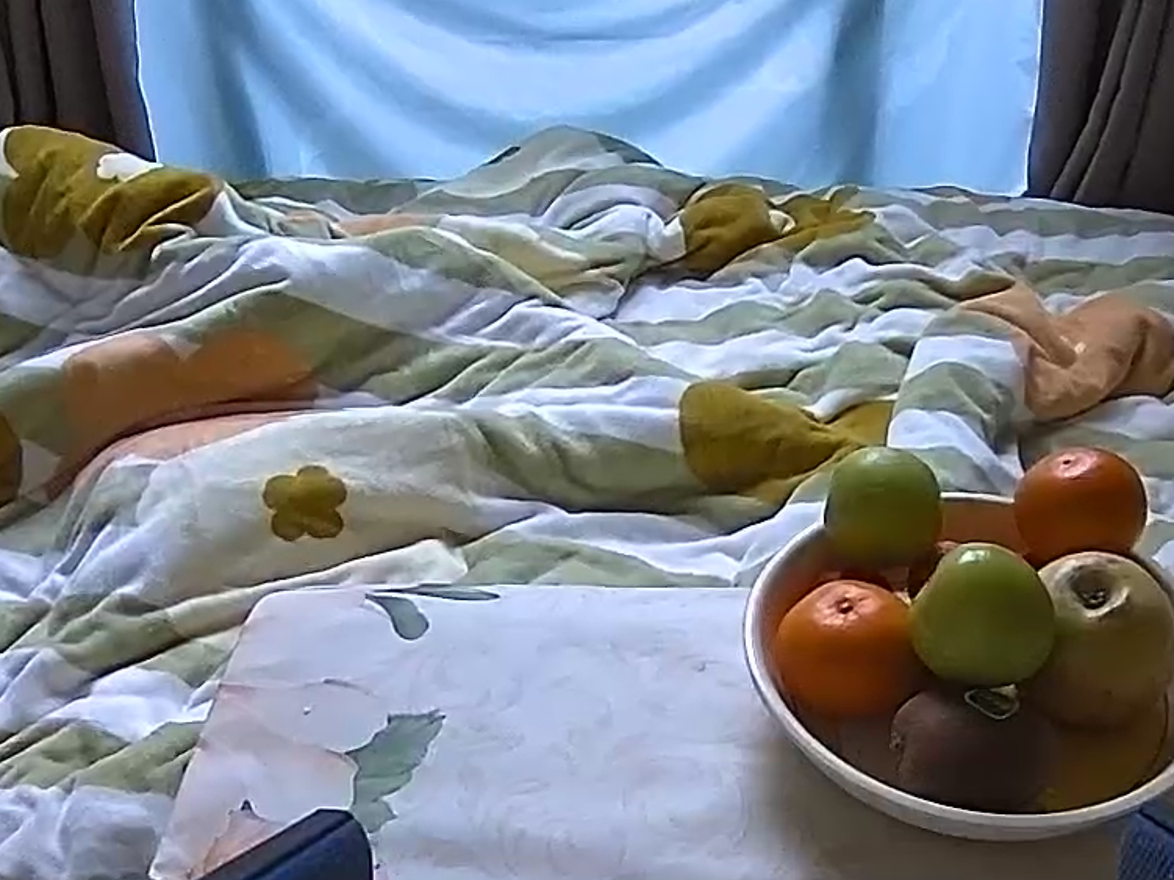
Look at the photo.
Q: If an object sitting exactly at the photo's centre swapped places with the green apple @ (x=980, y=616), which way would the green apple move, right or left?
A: left
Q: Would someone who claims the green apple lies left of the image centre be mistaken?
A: yes
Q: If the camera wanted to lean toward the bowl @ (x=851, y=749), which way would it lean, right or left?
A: right
